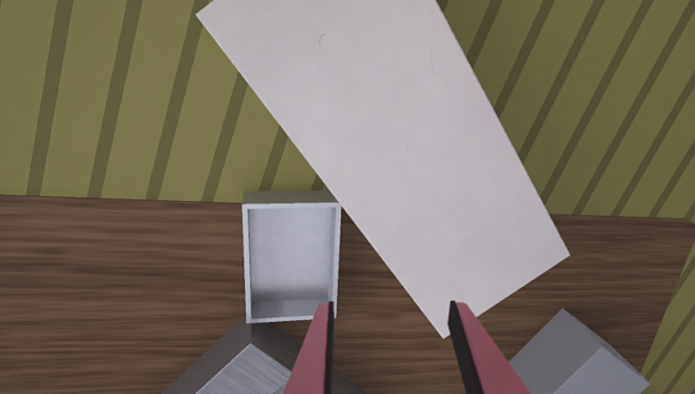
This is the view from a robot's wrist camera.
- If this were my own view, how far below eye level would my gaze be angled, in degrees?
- 67°
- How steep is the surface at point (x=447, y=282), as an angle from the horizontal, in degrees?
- 0°
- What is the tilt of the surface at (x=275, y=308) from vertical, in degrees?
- 0°
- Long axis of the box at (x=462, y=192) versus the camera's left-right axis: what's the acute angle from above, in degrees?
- 56°
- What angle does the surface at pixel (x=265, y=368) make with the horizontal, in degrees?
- 0°
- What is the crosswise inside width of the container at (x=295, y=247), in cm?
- 5.5 cm
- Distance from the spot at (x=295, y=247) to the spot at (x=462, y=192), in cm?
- 13.6 cm
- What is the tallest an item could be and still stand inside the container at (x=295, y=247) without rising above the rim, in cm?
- 2.0 cm
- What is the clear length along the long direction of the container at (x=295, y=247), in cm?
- 8.1 cm
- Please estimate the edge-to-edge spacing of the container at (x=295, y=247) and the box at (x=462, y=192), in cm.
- 0.6 cm
